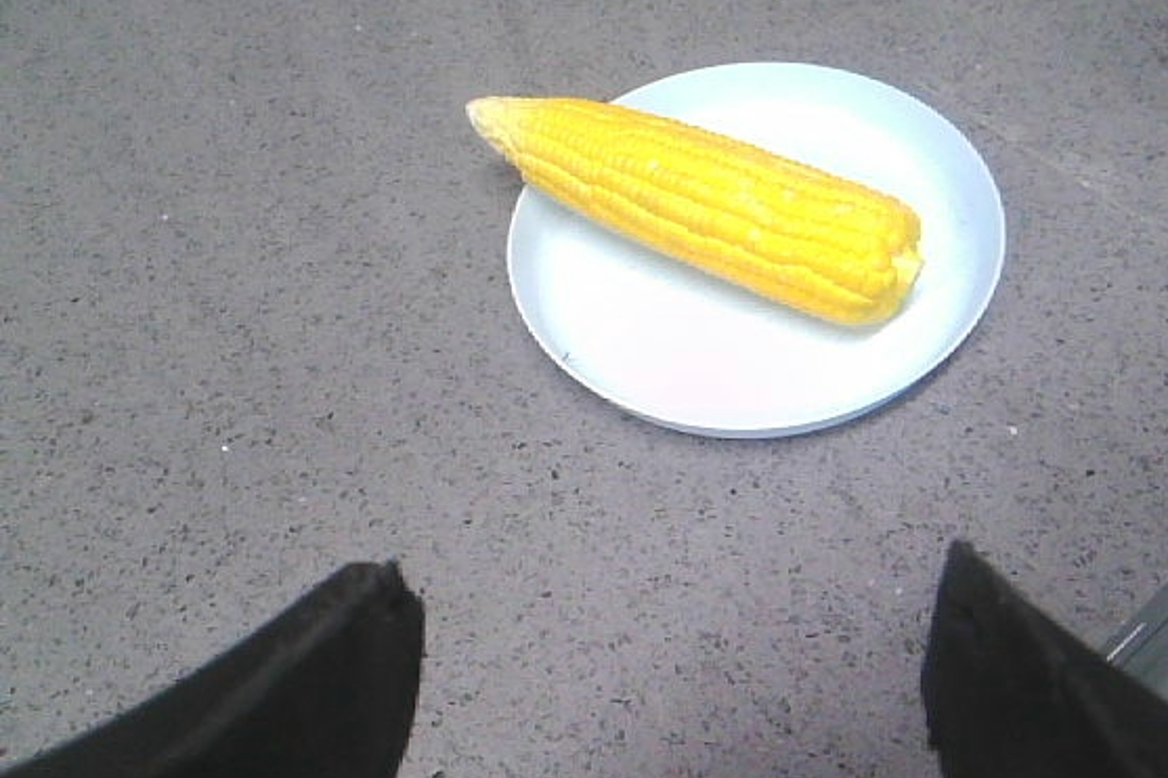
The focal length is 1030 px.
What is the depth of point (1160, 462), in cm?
33.5
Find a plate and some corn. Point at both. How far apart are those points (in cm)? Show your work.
Plate: at (678, 347), depth ~ 37.4 cm
Corn: at (770, 223), depth ~ 34.5 cm
Gap in the image plane ~ 5.0 cm
Depth gap = 37.4 - 34.5 = 2.9 cm
Total distance = sqrt(gap in the image plane**2 + depth gap**2) = sqrt(5.0**2 + 2.9**2) = 5.8 cm
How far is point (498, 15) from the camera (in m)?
0.51
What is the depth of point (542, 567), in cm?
33.4
